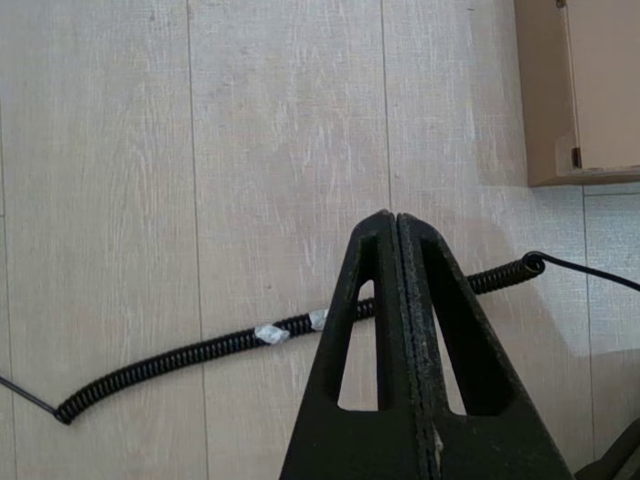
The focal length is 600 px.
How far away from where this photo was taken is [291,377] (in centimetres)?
63.8

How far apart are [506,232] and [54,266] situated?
491 millimetres

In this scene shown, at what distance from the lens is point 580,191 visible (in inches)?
25.27

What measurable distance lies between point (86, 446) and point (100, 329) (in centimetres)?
12.7

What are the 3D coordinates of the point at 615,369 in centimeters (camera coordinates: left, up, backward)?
(-32.2, -14.1, -62.9)

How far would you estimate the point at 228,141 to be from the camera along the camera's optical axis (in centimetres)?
65.5

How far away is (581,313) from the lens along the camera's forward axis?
2.079ft

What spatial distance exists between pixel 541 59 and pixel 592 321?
28.2cm

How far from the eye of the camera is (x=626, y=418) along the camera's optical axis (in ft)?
2.048

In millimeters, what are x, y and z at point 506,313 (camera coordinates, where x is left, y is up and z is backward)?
(-202, -79, -635)

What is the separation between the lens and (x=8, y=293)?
0.652 metres

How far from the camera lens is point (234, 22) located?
66.1 cm

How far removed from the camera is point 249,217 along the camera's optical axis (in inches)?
25.58

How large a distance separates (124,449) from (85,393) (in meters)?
0.074

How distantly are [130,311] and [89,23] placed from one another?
31.7 cm

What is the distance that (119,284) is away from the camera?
25.57 inches

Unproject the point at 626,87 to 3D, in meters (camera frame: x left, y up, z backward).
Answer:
(-0.334, 0.166, -0.638)

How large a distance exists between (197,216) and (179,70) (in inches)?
6.30
